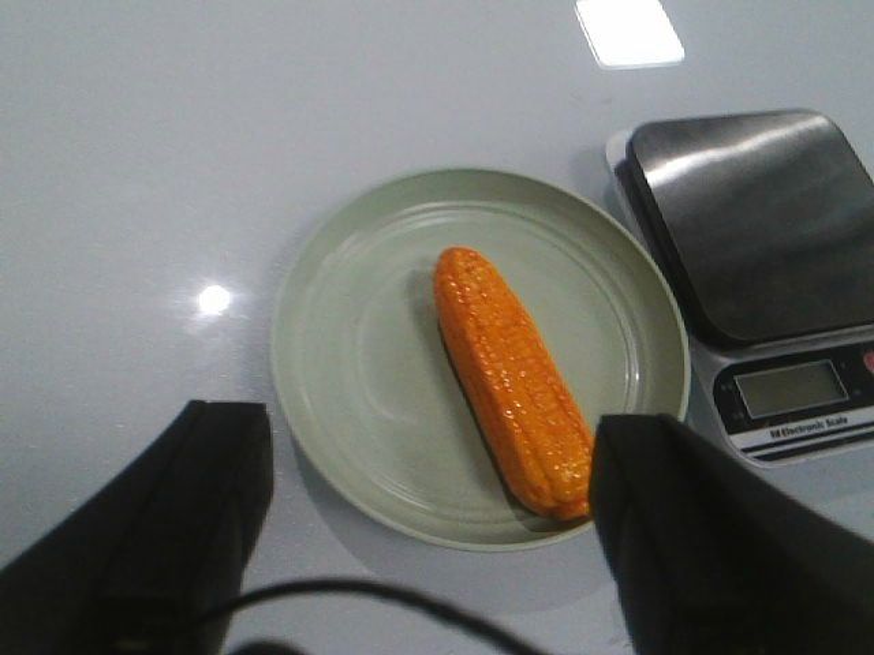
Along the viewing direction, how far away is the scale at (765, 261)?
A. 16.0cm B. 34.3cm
B
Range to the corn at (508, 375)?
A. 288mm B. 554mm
A
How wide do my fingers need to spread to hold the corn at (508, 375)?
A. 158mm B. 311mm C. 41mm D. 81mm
C
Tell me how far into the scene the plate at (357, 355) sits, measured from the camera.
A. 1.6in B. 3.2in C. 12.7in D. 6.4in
C
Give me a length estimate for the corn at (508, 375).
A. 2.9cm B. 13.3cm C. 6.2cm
B
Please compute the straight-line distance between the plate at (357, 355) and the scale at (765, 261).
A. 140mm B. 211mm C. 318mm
B
